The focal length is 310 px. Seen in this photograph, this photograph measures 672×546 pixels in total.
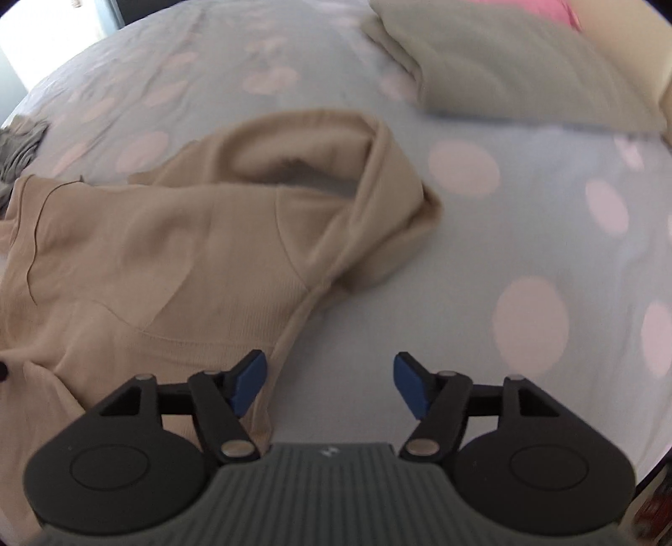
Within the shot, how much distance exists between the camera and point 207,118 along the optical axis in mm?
319

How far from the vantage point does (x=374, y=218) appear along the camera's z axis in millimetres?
183

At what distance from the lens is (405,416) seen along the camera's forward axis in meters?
0.175

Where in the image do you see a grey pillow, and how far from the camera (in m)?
(504,63), 0.272 m

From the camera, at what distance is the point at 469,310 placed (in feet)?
0.657

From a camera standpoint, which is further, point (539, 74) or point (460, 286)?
point (539, 74)

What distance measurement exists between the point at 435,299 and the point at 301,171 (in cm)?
14.0

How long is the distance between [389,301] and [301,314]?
67mm

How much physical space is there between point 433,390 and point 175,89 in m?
0.514

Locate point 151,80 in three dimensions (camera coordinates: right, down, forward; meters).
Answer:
(-0.323, -0.364, 0.407)

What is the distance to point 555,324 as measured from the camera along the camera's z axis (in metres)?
0.189

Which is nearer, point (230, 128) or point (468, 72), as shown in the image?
point (230, 128)

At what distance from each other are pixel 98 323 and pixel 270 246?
0.155 m

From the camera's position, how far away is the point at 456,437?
0.204 ft

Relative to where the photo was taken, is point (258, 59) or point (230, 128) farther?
point (258, 59)

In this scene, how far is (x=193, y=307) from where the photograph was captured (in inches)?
7.08

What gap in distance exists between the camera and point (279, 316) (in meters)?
0.170

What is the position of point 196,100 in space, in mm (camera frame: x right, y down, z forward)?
(-183, -248, 345)
